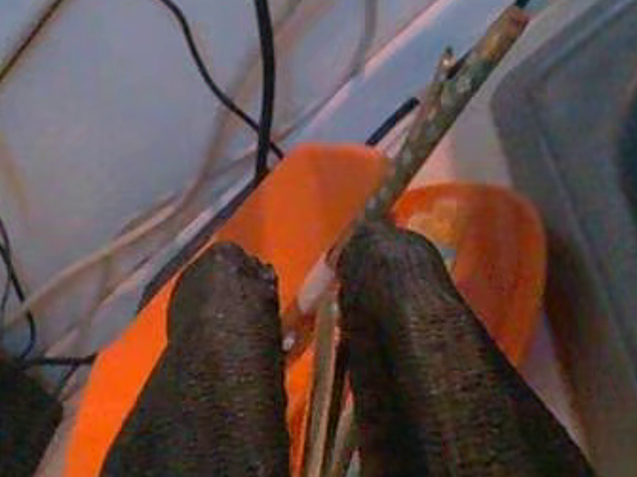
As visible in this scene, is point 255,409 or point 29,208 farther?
point 29,208

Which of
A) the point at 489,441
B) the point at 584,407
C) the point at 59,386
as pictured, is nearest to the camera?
the point at 489,441

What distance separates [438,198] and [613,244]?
7.9cm

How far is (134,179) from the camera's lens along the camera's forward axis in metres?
0.496

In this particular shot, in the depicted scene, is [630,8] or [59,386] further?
[59,386]

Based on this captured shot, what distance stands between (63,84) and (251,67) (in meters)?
0.123

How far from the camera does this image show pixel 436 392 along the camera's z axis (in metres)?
0.069

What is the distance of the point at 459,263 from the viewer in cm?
29.4

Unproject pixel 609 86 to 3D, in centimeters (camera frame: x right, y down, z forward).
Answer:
(11.9, -6.3, 32.2)

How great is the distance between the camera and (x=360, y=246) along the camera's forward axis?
0.099m

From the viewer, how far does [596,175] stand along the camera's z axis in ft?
0.957

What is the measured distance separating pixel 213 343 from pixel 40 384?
0.564 meters

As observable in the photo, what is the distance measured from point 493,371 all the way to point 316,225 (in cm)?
27.5

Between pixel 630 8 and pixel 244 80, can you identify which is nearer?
pixel 630 8

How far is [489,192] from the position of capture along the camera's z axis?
1.005 ft

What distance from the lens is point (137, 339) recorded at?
0.372 meters

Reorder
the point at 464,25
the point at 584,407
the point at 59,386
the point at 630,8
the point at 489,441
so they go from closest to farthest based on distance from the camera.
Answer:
the point at 489,441
the point at 584,407
the point at 630,8
the point at 464,25
the point at 59,386

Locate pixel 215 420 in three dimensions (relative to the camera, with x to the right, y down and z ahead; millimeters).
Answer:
(-9, 16, 66)

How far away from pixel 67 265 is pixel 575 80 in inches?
14.59

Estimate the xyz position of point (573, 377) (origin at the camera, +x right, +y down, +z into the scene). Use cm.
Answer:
(7.3, 4.0, 22.9)

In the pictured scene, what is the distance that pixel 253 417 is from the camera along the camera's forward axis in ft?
0.223

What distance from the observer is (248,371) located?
0.239 feet
